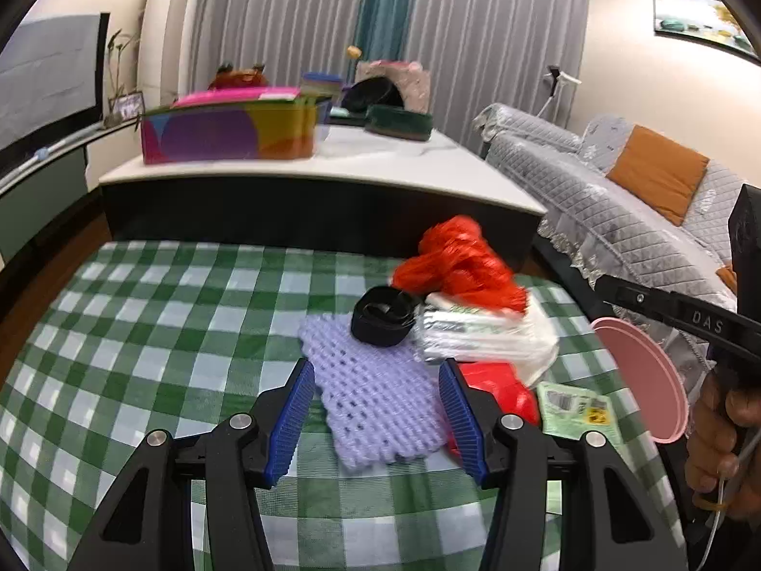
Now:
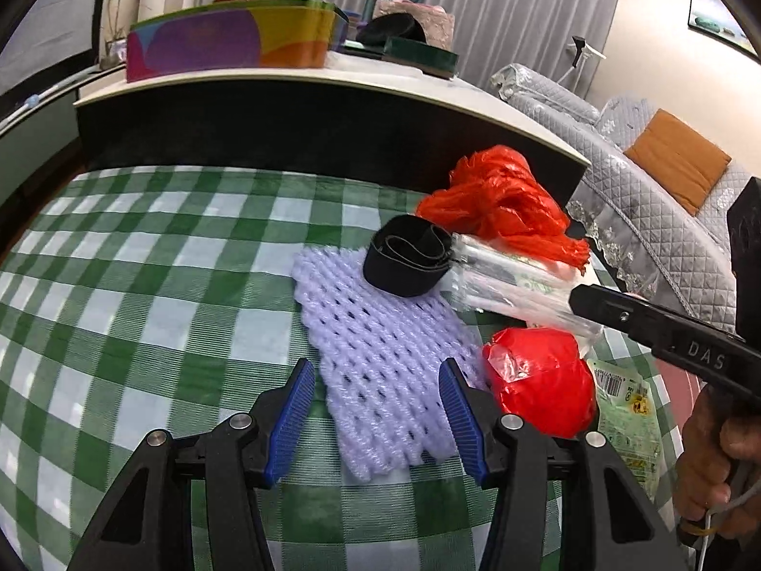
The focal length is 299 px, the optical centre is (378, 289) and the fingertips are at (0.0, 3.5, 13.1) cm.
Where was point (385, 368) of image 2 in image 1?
[366, 397]
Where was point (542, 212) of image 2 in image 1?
[486, 272]
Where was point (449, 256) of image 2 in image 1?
[413, 315]
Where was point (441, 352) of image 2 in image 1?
[408, 385]
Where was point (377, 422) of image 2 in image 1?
[359, 430]
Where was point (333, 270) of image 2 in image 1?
[329, 331]
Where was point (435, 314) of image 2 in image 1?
[405, 358]
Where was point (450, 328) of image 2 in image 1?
[416, 368]
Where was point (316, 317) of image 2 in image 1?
[318, 365]
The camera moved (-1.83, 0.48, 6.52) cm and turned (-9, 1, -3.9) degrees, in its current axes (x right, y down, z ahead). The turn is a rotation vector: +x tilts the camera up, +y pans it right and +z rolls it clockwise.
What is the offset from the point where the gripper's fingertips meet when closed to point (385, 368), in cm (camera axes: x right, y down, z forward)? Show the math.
Same point in image 1: (366, 397)
Lens distortion: small
Corrected for the turn = (366, 397) rotated by (9, -1, 3.9) degrees = (356, 345)
Parallax in x = 356 - 385 = -29 px
Pixels from centre = 356 - 378 = -22 px
Depth = (focal length × move right - pixels from centre × move ahead) / parallax = (299 × (-1.83) - (-22) × 6.52) / (-29) = (-547.17 - (-143.44)) / (-29) = -403.73 / (-29) = 13.9 cm
Right of the camera = (x - centre x) × depth / focal length = (385 - 378) × 13.9 / 299 = 0.3 cm
Down from the camera = (y - centre y) × depth / focal length = (368 - 289) × 13.9 / 299 = 3.7 cm
Offset = (right, down, depth) - fingertips = (0.3, 3.7, 13.9) - (0.0, 3.5, 13.1) = (0.3, 0.2, 0.8) cm
If I closed now, would that point be between the fingertips? maybe
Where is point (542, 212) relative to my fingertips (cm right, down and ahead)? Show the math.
Same point in image 1: (486, 272)
Lens distortion: too large to triangulate
Depth ≈ 17.3 cm
Right of the camera ≈ 10.9 cm
Down from the camera ≈ -5.1 cm
Offset = (right, down, depth) - fingertips = (10.9, -5.1, 17.3) - (0.0, 3.5, 13.1) = (10.9, -8.6, 4.2) cm
If I closed now, would that point be between the fingertips? no
